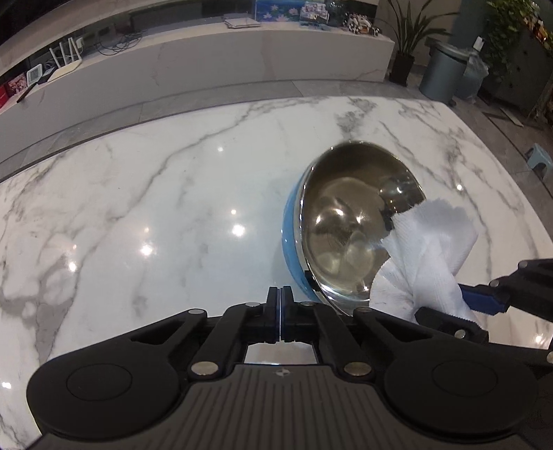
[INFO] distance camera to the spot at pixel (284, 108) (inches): 15.0
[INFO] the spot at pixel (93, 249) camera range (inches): 9.0
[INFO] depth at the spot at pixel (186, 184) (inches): 11.2
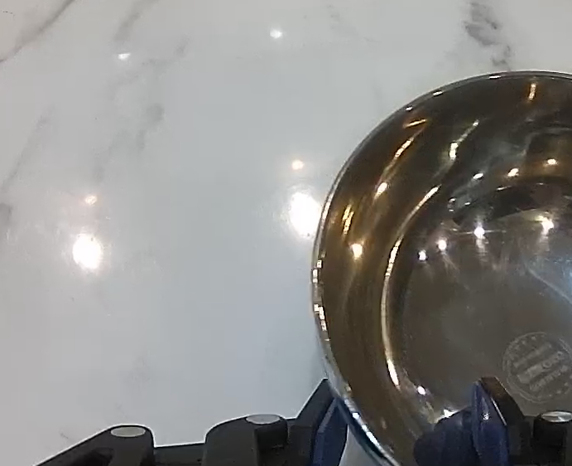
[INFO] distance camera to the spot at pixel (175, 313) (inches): 8.3
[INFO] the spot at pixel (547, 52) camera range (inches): 10.7
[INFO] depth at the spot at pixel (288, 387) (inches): 7.6
